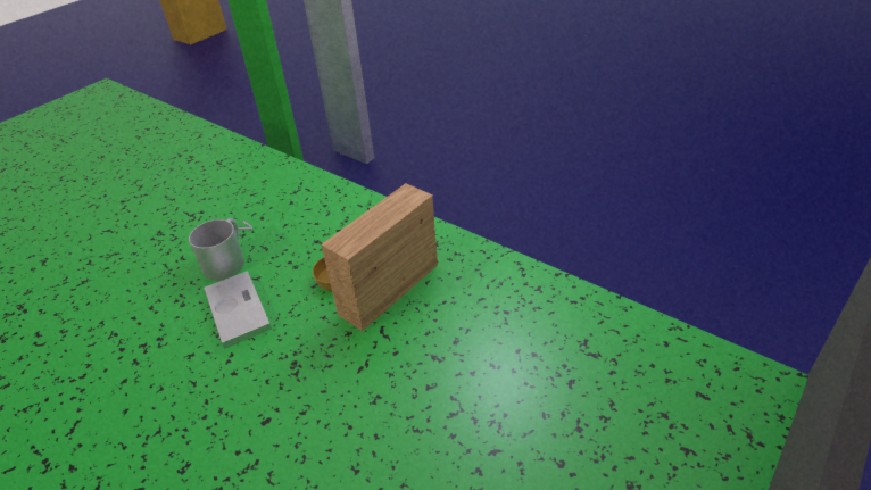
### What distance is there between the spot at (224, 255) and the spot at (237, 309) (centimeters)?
10.6 cm

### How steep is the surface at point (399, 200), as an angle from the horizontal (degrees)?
0 degrees

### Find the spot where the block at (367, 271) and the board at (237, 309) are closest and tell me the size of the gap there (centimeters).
10.4 cm

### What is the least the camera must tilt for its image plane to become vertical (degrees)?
41 degrees

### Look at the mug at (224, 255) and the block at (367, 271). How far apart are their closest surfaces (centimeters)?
21.8 cm

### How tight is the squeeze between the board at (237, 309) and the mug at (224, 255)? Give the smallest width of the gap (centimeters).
1.7 cm

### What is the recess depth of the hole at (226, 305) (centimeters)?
0.6 cm

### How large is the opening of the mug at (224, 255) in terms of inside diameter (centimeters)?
7.3 cm

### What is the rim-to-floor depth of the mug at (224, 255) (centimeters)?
7.2 cm

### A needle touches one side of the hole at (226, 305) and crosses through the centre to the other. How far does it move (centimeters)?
3.7 cm

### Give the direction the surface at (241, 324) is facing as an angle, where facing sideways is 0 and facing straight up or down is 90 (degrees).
90 degrees

